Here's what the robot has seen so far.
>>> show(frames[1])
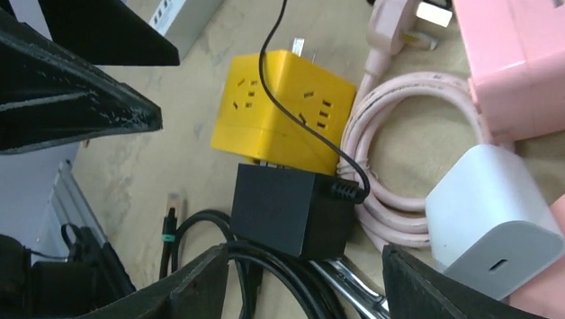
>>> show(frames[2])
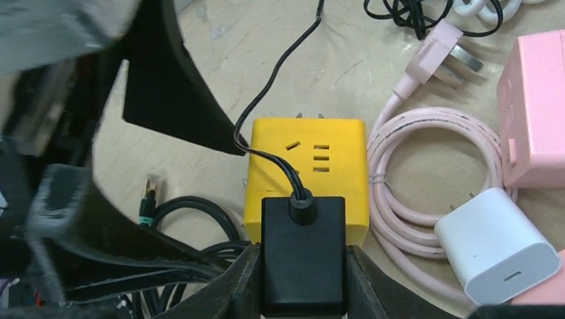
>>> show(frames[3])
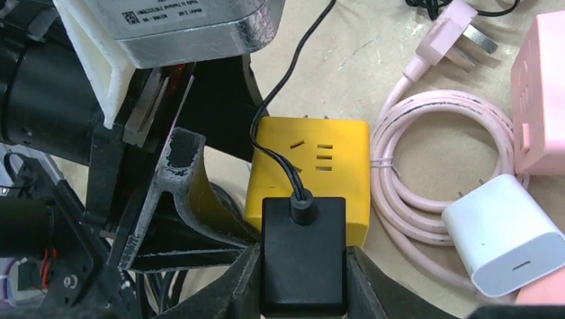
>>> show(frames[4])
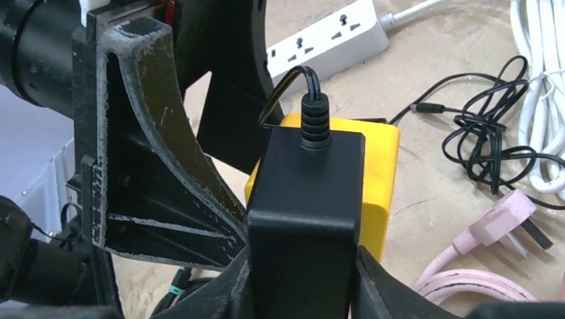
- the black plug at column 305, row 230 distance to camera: 0.098 meters
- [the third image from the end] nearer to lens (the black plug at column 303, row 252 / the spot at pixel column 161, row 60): the black plug at column 303, row 252
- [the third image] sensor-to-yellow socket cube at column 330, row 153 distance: 0.195 meters
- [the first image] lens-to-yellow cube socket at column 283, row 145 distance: 0.207 meters
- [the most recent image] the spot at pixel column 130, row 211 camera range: 0.158 meters
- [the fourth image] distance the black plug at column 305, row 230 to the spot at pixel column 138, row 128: 0.071 meters
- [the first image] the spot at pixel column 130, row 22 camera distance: 0.255 meters
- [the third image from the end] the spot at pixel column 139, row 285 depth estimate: 0.192 meters
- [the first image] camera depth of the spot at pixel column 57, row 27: 0.254 meters
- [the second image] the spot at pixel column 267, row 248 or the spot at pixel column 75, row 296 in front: the spot at pixel column 267, row 248
